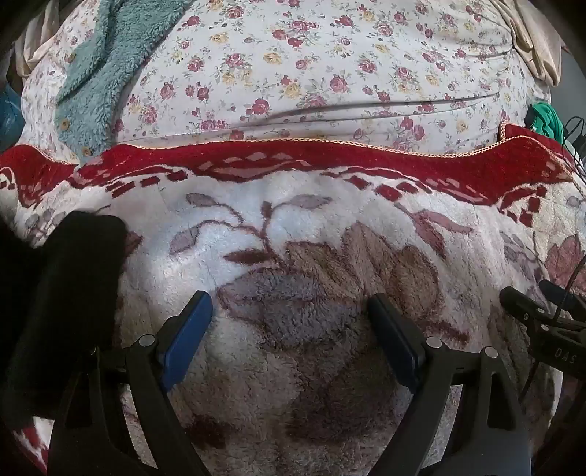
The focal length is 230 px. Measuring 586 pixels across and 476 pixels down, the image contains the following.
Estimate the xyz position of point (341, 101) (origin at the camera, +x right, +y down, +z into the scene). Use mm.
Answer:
(70, -190, 264)

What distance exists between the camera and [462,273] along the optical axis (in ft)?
0.44

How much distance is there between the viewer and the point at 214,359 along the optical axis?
3.91 inches

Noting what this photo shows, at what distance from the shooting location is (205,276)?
0.435ft

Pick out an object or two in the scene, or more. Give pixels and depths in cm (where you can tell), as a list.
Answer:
- floral sheet (311, 66): 25.0 cm
- beige cloth (530, 40)

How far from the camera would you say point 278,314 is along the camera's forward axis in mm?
116

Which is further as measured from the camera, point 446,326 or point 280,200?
point 280,200

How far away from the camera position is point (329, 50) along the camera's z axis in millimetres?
242

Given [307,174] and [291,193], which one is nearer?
[291,193]

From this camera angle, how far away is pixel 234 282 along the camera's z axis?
130 mm

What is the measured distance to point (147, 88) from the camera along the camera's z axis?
0.25 meters

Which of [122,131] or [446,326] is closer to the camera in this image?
[446,326]

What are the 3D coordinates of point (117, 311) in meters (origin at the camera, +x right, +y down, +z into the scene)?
(-0.112, 0.046, 0.109)

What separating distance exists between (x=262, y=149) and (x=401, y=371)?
10.35 inches

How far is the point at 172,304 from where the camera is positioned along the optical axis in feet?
0.39

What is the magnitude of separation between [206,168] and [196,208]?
0.248ft

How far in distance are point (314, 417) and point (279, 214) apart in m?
0.14

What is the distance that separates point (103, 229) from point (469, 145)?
521 millimetres
